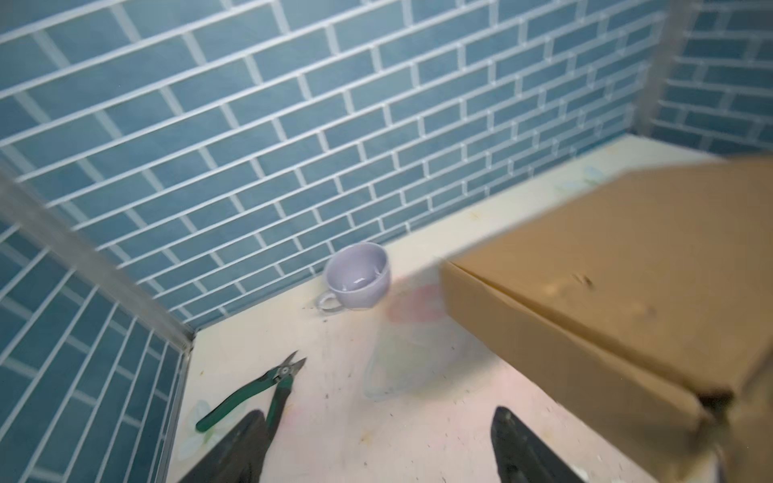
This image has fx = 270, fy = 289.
Which way the cardboard located at x=618, y=297 moves to reach the cup, left or right in the image: left.
toward the cardboard located at x=618, y=297, the camera-relative depth direction for the cup: closer
